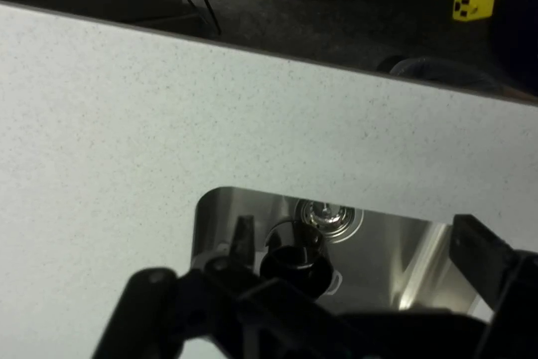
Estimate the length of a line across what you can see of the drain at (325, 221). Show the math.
Actual size ≈ 10.8 cm
Opposite edges: (295, 216), (357, 228)
Size in the image = √((357 - 295)² + (228 - 216)²) = 63 px
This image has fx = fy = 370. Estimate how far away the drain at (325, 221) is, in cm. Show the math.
Distance from the camera = focal length × actual size / size in the image = 370 × 10.8 / 63 = 63.4 cm
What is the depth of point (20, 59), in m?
0.371
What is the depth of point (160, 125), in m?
0.394
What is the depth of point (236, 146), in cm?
40.0
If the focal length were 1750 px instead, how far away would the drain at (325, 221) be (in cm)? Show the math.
Distance from the camera = focal length × actual size / size in the image = 1750 × 10.8 / 63 = 300.0 cm
